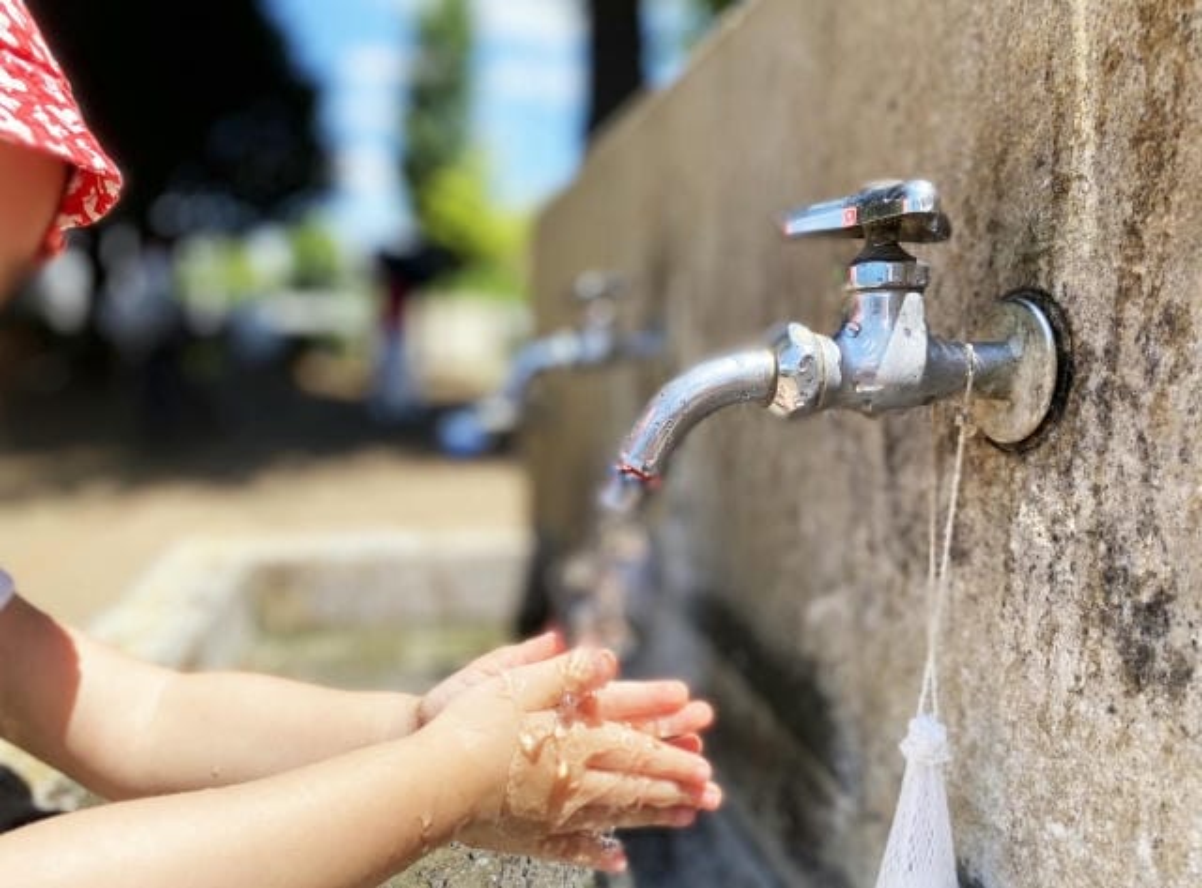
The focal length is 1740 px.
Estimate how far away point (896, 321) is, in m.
0.561
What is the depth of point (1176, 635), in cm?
49.7
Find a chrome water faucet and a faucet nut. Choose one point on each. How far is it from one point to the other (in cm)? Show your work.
Chrome water faucet: pixel (864, 346), depth: about 56.3 cm
Faucet nut: pixel (802, 370), depth: about 55.7 cm
Gap in the image plane: about 2.2 cm
Depth gap = 56.3 - 55.7 = 0.6 cm
Distance = sqrt(gap in the image plane^2 + depth gap^2) = sqrt(2.2^2 + 0.6^2) = 2.3 cm
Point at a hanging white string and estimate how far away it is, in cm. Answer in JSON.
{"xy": [945, 554], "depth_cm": 60.0}
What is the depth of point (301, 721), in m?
0.629
